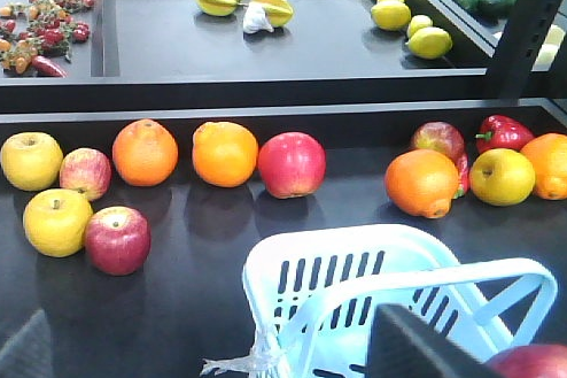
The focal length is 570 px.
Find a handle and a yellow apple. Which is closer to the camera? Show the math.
Handle: at (297, 336), depth ≈ 41.6 cm
Yellow apple: at (32, 156), depth ≈ 74.5 cm
Comparison: 41.6 < 74.5
Closer to the camera: handle
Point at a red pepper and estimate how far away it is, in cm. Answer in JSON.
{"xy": [502, 131], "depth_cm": 85.9}
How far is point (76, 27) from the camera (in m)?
1.156
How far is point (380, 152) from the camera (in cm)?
91.5
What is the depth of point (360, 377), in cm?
58.9
